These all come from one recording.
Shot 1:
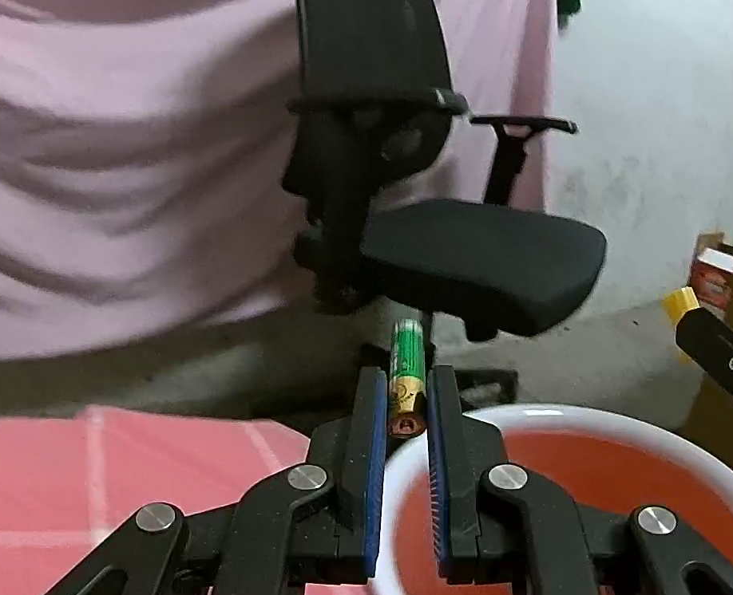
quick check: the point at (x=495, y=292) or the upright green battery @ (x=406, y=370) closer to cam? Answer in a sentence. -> For the point at (x=495, y=292) versus the upright green battery @ (x=406, y=370), closer to the camera is the upright green battery @ (x=406, y=370).
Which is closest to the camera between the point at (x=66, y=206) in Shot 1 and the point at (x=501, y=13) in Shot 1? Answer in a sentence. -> From the camera's viewpoint, the closer of the point at (x=66, y=206) in Shot 1 and the point at (x=501, y=13) in Shot 1 is the point at (x=66, y=206) in Shot 1.
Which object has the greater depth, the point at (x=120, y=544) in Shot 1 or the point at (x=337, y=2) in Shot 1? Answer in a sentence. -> Checking the point at (x=120, y=544) in Shot 1 against the point at (x=337, y=2) in Shot 1, the farther from the camera turns out to be the point at (x=337, y=2) in Shot 1.
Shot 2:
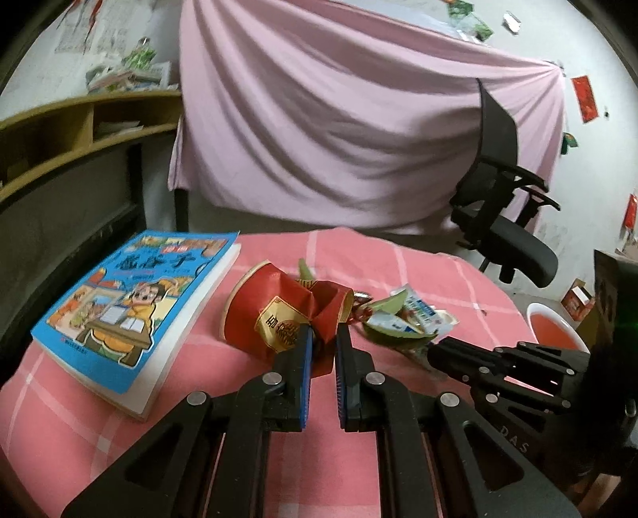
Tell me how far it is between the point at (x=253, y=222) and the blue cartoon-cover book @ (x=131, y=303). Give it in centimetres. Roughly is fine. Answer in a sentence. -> The point at (x=253, y=222) and the blue cartoon-cover book @ (x=131, y=303) are 95 cm apart.
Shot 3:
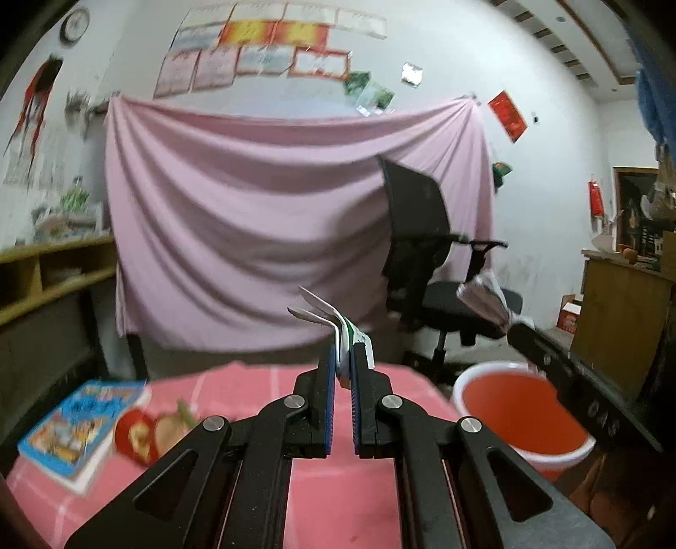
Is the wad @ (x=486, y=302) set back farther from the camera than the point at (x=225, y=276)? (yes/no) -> No
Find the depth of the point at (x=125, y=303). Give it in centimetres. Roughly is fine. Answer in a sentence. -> The estimated depth of the point at (x=125, y=303) from the camera is 78 cm.
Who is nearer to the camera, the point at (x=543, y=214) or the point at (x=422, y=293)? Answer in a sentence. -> Of the point at (x=543, y=214) and the point at (x=422, y=293), the lower depth value goes to the point at (x=422, y=293).
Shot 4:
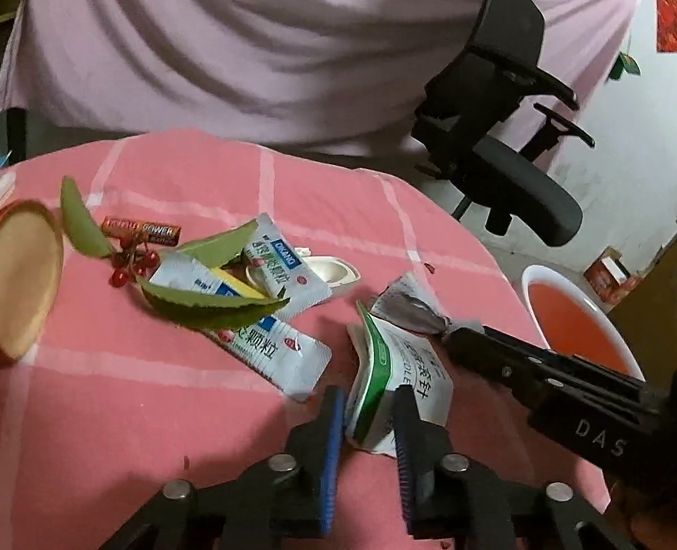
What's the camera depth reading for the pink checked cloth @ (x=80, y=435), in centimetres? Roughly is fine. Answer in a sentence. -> As far as I can tell, the pink checked cloth @ (x=80, y=435) is 8 cm from the camera.
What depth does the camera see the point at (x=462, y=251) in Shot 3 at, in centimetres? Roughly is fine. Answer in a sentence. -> As far as I can tell, the point at (x=462, y=251) in Shot 3 is 117 cm from the camera.
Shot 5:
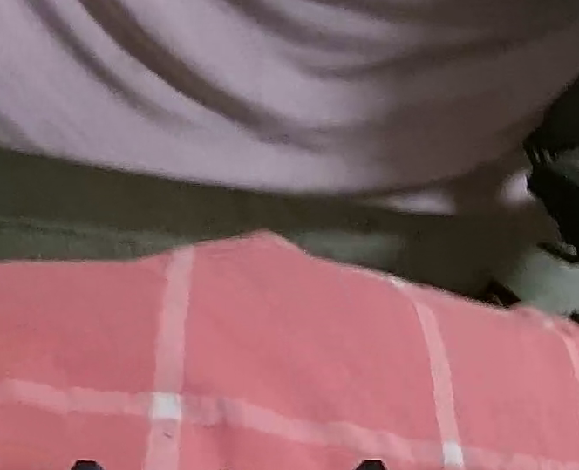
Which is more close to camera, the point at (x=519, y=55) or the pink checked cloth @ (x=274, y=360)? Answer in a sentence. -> The nearer to the camera, of the point at (x=519, y=55) and the pink checked cloth @ (x=274, y=360), is the pink checked cloth @ (x=274, y=360).
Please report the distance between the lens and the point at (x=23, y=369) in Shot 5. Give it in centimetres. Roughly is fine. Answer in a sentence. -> The point at (x=23, y=369) in Shot 5 appears at a camera distance of 15 cm.
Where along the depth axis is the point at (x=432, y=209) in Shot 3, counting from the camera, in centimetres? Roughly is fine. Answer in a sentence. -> The camera's distance to the point at (x=432, y=209) in Shot 3 comes out to 101 cm.
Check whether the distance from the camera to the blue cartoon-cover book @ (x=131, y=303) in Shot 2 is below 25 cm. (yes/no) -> Yes
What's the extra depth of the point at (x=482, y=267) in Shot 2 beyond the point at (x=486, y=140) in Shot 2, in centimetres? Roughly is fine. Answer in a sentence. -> The distance from the camera to the point at (x=482, y=267) in Shot 2 exceeds that to the point at (x=486, y=140) in Shot 2 by 28 cm.
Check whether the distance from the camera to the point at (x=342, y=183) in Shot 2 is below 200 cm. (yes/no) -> Yes
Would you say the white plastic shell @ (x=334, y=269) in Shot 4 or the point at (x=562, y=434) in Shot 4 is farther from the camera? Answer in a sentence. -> Looking at the white plastic shell @ (x=334, y=269) in Shot 4 and the point at (x=562, y=434) in Shot 4, the one further back is the white plastic shell @ (x=334, y=269) in Shot 4.
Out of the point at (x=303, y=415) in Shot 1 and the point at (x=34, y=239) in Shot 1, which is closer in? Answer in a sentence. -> Looking at the point at (x=303, y=415) in Shot 1 and the point at (x=34, y=239) in Shot 1, the camera sits closer to the point at (x=34, y=239) in Shot 1.
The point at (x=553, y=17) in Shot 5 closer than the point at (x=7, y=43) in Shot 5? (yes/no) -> No
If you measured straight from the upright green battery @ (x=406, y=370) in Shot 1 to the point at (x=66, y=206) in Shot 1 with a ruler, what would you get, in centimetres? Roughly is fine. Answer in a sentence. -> The vector from the upright green battery @ (x=406, y=370) in Shot 1 to the point at (x=66, y=206) in Shot 1 has a length of 88 cm.
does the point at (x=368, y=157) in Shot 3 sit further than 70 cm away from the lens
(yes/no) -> Yes
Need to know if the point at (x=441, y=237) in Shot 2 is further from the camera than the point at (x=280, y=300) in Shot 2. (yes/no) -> Yes
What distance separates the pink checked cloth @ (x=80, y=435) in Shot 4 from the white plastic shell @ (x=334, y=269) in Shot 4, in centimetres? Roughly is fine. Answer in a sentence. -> The pink checked cloth @ (x=80, y=435) in Shot 4 and the white plastic shell @ (x=334, y=269) in Shot 4 sit about 14 cm from each other.
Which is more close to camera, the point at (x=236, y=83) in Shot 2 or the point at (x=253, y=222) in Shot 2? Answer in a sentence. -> Of the point at (x=236, y=83) in Shot 2 and the point at (x=253, y=222) in Shot 2, nearest the camera position is the point at (x=236, y=83) in Shot 2.
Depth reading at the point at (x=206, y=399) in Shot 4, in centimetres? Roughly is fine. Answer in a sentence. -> Measured from the camera, the point at (x=206, y=399) in Shot 4 is 11 cm away.
